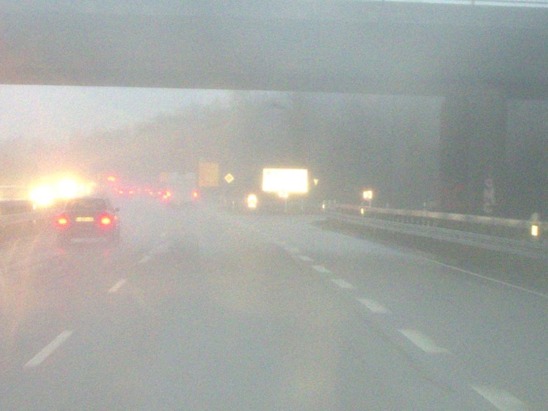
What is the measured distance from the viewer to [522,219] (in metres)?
35.2

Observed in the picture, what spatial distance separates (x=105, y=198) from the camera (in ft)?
166

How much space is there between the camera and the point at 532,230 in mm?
35160

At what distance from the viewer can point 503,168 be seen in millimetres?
50978

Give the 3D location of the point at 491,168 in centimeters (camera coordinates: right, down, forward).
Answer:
(611, -103, 5106)

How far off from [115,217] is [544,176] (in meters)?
18.2

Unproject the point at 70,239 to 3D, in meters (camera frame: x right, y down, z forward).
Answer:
(-5.68, 0.94, 50.57)

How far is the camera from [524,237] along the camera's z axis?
1386 inches

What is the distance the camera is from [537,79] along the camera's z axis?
168 feet

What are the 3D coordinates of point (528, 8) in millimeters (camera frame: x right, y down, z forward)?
(6783, -5213, 48393)

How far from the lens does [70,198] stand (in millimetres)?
50516

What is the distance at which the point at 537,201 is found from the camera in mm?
35220

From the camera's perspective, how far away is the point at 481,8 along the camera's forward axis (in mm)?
48305
